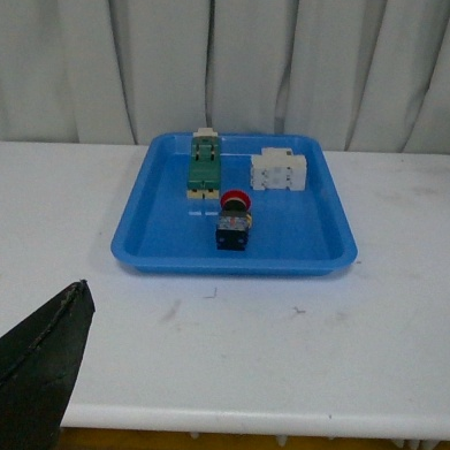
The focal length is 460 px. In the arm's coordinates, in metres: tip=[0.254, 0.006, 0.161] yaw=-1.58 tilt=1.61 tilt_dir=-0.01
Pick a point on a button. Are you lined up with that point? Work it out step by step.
Button: at (234, 220)
Going straight down, the gripper lands: below the image
Offset right in the image ≈ 0.003 m
Offset up in the image ≈ 0.367 m
Image right, in the arm's axes = (cos(yaw), sin(yaw)) = (cos(-1.58), sin(-1.58)) = (-0.009, -1.000)
Image up, in the arm's axes = (-sin(yaw), cos(yaw)) = (1.000, -0.009)
Move = offset right · image right + offset up · image up = 0.003 · (-0.009, -1.000) + 0.367 · (1.000, -0.009) = (0.367, -0.006) m
New position = tip + move = (0.254, 0.006) + (0.367, -0.006) = (0.621, 0.000) m
Distance to move = √(0.367² + (-0.006)²) = 0.367 m
Lined up (within 0.02 m)? 0.367 ≥ 0.02, so no
